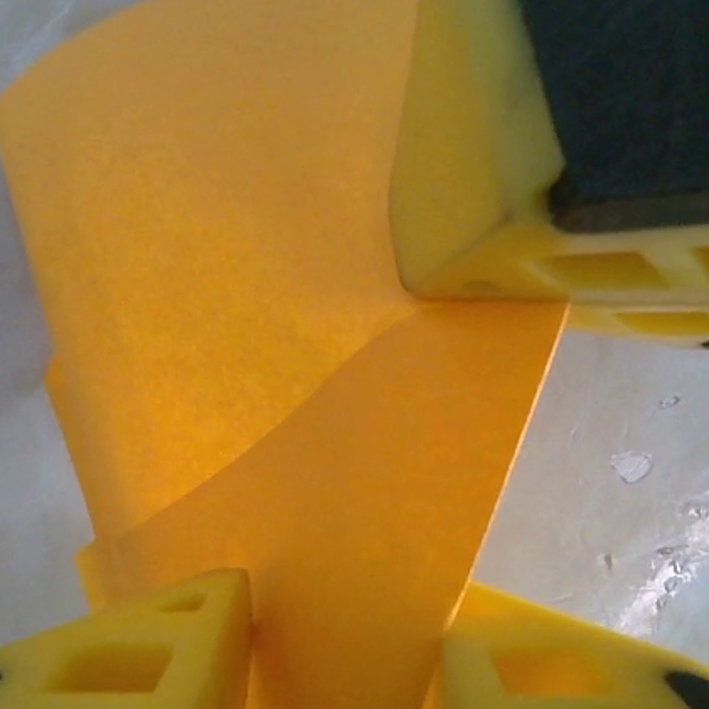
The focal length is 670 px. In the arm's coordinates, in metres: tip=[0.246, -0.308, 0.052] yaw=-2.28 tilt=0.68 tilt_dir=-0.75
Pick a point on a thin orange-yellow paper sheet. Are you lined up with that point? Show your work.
Thin orange-yellow paper sheet: at (292, 423)
Spot straight below the gripper: (329, 604)
Gap right in the picture ~ -0.006 m
Gap up in the picture ~ 0.029 m
Picture right, in the arm's axes = (cos(yaw), sin(yaw)) = (cos(-2.28), sin(-2.28)) = (-0.651, -0.759)
Picture up, in the arm's axes = (-sin(yaw), cos(yaw)) = (0.759, -0.651)
Move = gap right * picture right + gap up * picture up = -0.006 * (-0.651, -0.759) + 0.029 * (0.759, -0.651) = (0.026, -0.014) m
Goal = tip + move = (0.246, -0.308) + (0.026, -0.014) = (0.272, -0.322) m
Length of the move = sqrt(0.026**2 + (-0.014)**2) = 0.030 m
Lined up (within 0.02 m)? 0.030 >= 0.02, so no
